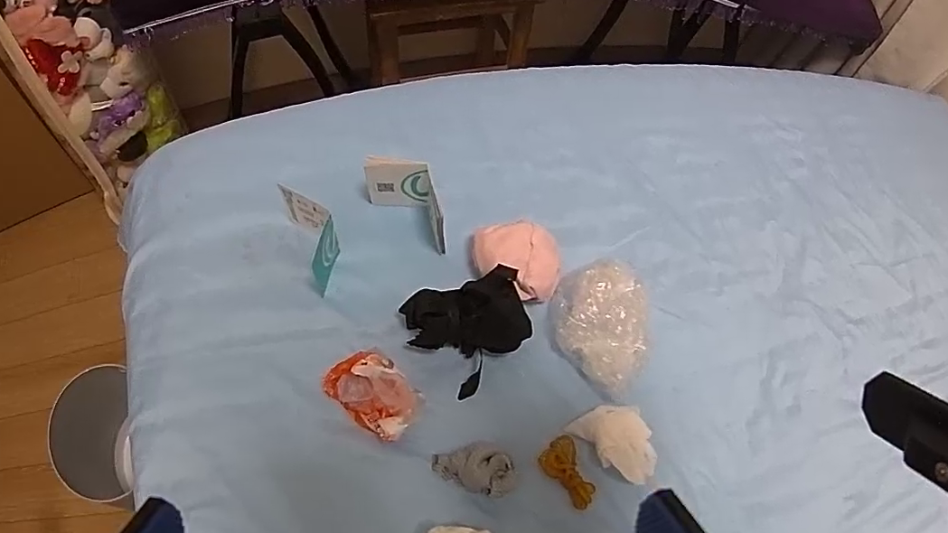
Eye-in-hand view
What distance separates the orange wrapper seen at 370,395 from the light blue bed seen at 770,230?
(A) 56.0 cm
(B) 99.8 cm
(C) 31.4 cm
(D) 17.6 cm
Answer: A
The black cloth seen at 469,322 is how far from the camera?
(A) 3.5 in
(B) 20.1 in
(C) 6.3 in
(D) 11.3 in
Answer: B
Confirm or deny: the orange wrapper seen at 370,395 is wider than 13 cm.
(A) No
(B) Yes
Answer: A
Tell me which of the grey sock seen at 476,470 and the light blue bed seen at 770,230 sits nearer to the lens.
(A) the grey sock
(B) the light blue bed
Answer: A
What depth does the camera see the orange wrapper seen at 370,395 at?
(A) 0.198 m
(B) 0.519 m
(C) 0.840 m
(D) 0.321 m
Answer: B
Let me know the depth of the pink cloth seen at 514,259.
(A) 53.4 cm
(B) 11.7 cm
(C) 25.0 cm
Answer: A
